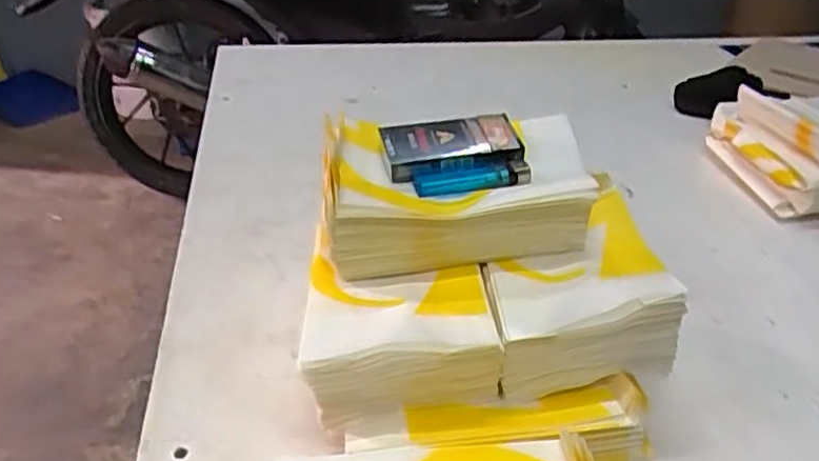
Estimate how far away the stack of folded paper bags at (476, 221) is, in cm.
52.0
